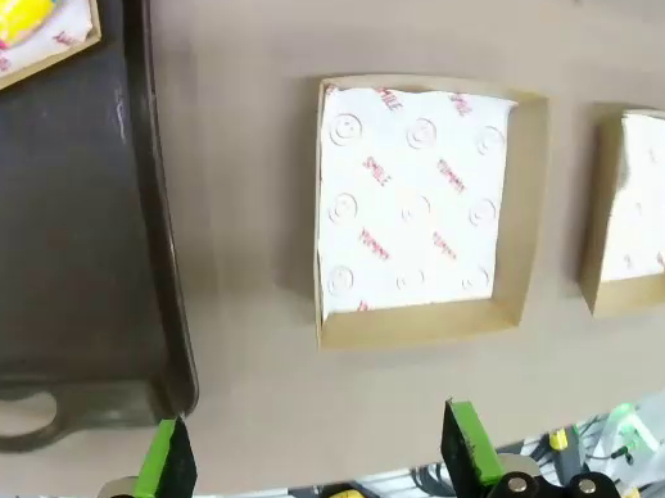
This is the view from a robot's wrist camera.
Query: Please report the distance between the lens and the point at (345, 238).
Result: Around 265 millimeters.
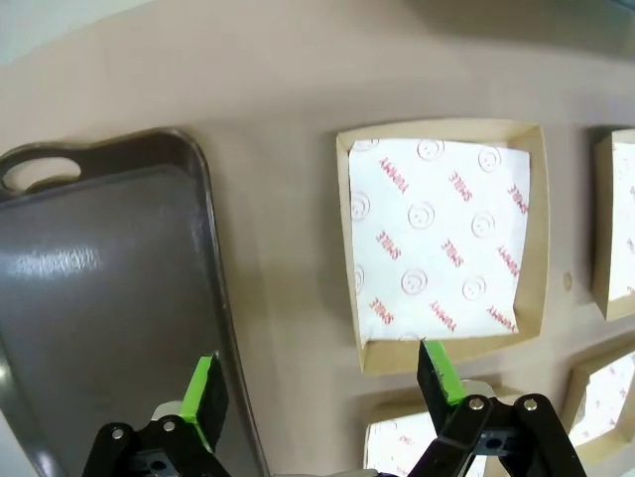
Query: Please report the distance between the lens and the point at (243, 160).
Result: Around 216 millimeters.
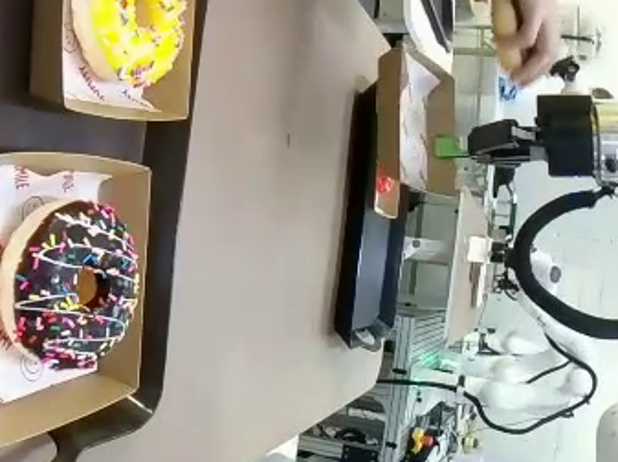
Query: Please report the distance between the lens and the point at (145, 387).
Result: Around 444 millimeters.
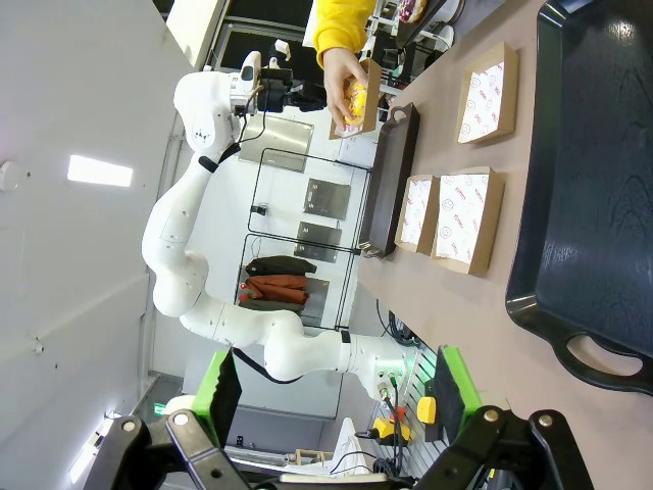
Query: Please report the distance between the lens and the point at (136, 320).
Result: Around 3805 millimeters.
